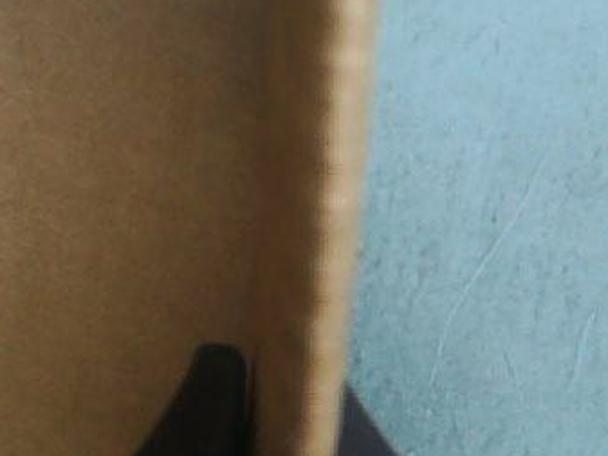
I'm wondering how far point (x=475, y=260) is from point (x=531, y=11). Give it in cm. 10.5 cm.
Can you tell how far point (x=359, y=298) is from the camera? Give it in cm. 33.8 cm.
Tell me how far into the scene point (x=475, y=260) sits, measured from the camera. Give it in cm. 34.2 cm.
